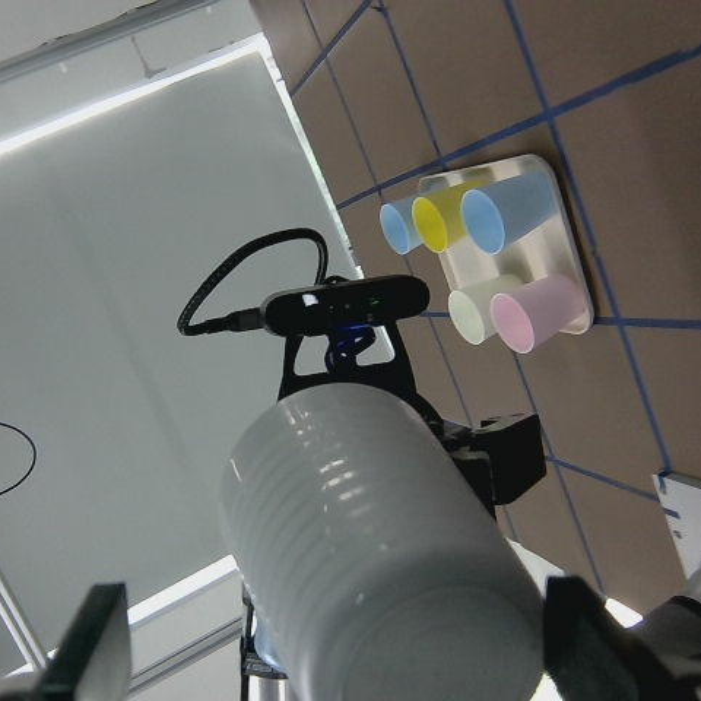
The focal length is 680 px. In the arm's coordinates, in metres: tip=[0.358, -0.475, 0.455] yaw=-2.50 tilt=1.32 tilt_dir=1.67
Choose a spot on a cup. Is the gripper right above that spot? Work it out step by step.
Cup: at (381, 571)
Spot straight below the gripper: (331, 595)
Error right in the image ≈ 0.003 m
Error up in the image ≈ 0.017 m
Image right, in the arm's axes = (cos(yaw), sin(yaw)) = (cos(-2.50), sin(-2.50)) = (-0.801, -0.598)
Image up, in the arm's axes = (-sin(yaw), cos(yaw)) = (0.598, -0.801)
Move = error right · image right + error up · image up = 0.003 · (-0.801, -0.598) + 0.017 · (0.598, -0.801) = (0.008, -0.015) m
New position = tip + move = (0.358, -0.475) + (0.008, -0.015) = (0.366, -0.490) m
Distance to move = √(0.008² + (-0.015)²) = 0.017 m
Lined up (within 0.02 m)? 0.017 < 0.02, so yes
